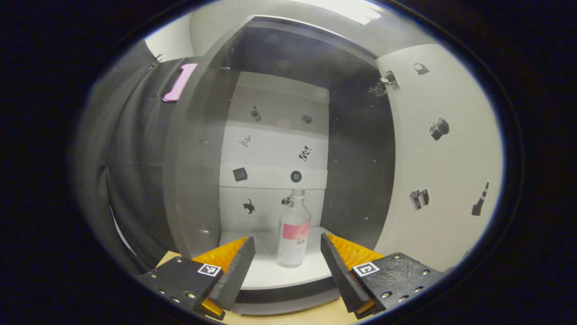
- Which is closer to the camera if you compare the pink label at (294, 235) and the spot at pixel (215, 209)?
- The pink label at (294, 235) sits closer.
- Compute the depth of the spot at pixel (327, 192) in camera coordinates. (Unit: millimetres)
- It's roughly 497 mm from the lens.
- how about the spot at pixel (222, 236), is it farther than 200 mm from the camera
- Yes.
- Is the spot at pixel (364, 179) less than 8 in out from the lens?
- No.
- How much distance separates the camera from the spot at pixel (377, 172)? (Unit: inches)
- Its depth is about 11.8 in.
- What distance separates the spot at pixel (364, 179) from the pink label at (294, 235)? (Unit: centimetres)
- Best guess: 24.2 cm.
